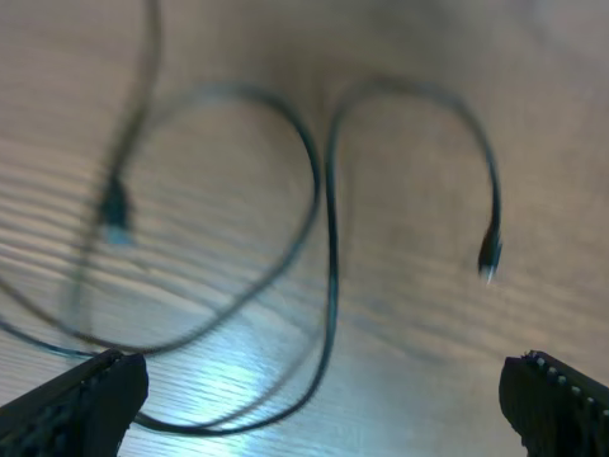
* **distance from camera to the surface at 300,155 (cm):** 26.6
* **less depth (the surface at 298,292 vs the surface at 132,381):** surface at 132,381
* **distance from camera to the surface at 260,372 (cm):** 27.1
